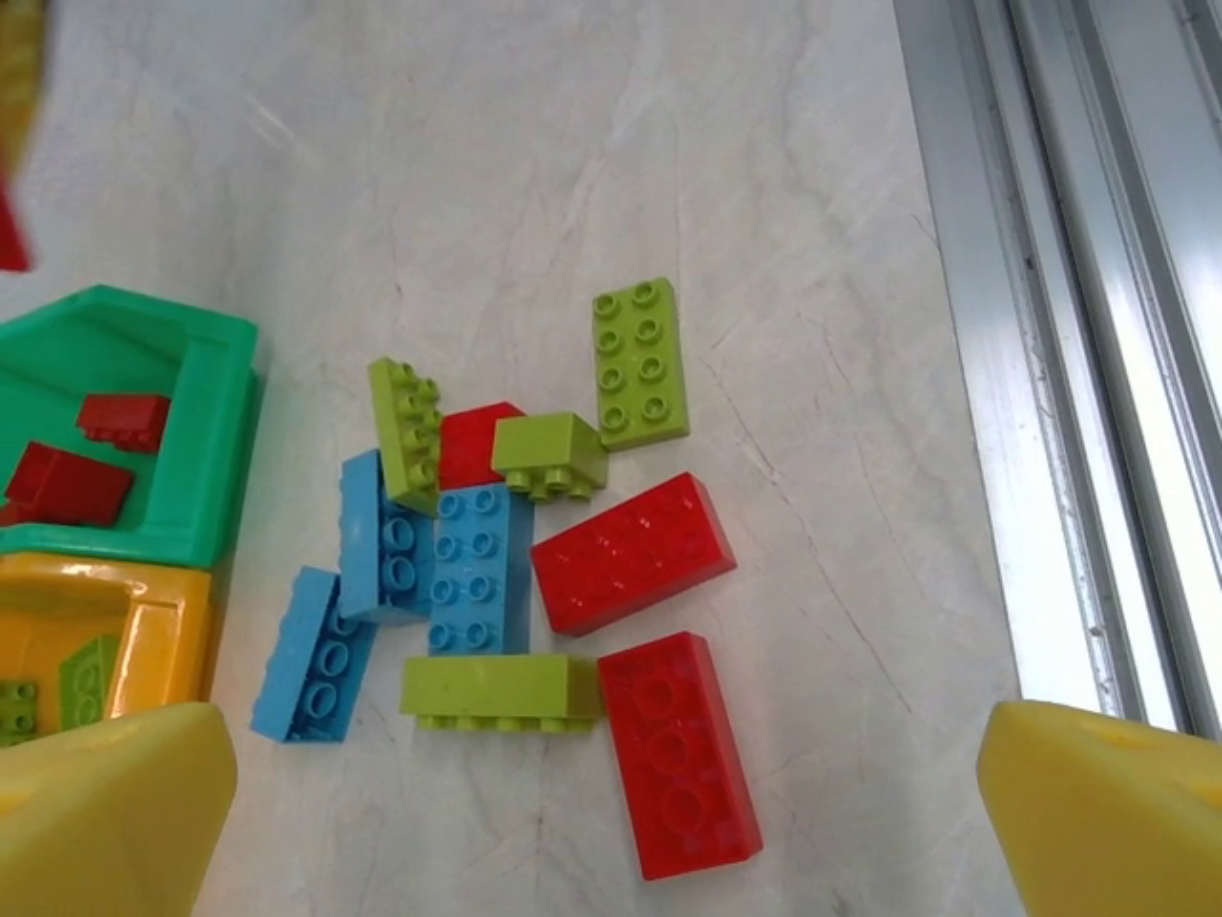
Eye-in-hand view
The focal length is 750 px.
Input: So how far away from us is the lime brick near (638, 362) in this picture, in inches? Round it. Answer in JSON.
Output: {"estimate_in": 11}
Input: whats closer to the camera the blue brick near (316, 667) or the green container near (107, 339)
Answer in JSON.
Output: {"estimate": "blue brick"}
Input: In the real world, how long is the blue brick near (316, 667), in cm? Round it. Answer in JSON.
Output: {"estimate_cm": 5}
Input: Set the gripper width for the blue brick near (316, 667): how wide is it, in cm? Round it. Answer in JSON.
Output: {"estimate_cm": 4}
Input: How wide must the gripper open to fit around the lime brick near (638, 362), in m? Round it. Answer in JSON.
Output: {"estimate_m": 0.03}
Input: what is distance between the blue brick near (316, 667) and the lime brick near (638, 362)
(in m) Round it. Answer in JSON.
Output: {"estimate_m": 0.17}
